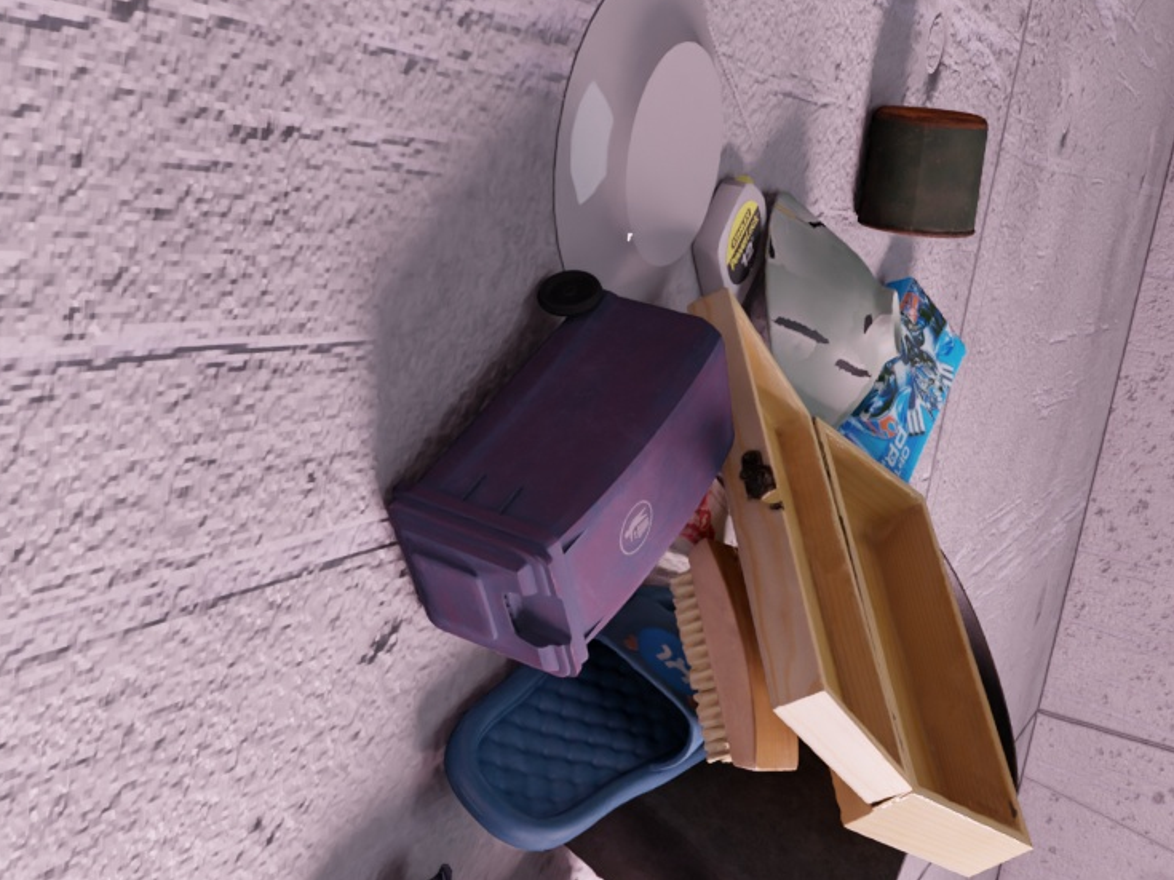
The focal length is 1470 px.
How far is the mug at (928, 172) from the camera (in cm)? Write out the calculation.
Edge pixels: (856, 172), (982, 172)
Real size ~ 9.0 cm
Size in the image = 982 - 856 = 126 px
Distance from the camera = focal length * real size / size in the image = 1470 * 9.0 / 126 = 105.0 cm
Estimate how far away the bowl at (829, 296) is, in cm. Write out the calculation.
Edge pixels: (777, 193), (834, 427)
Real size ~ 14.9 cm
Size in the image = sqrt((834 - 777)**2 + (427 - 193)**2) = 241 px
Distance from the camera = focal length * real size / size in the image = 1470 * 14.9 / 241 = 90.9 cm
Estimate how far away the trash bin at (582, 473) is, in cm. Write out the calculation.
Edge pixels: (682, 312), (455, 636)
Real size ~ 17.4 cm
Size in the image = sqrt((682 - 455)**2 + (636 - 312)**2) = 396 px
Distance from the camera = focal length * real size / size in the image = 1470 * 17.4 / 396 = 64.6 cm
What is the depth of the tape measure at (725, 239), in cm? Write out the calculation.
Edge pixels: (742, 176), (716, 291)
Real size ~ 6.8 cm
Size in the image = sqrt((742 - 716)**2 + (291 - 176)**2) = 118 px
Distance from the camera = focal length * real size / size in the image = 1470 * 6.8 / 118 = 84.7 cm
